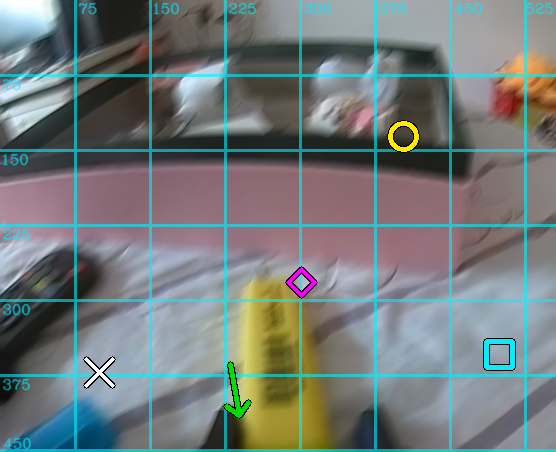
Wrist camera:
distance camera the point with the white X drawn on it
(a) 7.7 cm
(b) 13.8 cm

b

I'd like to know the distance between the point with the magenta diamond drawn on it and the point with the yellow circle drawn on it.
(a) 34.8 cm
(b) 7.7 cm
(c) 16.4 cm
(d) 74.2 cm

c

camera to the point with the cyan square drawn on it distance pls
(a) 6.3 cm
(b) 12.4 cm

b

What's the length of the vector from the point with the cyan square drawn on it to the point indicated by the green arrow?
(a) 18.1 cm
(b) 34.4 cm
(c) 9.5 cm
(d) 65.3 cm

c

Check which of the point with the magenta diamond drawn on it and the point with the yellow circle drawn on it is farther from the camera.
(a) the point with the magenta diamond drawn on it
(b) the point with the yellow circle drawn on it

b

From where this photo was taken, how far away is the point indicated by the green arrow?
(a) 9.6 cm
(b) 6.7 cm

a

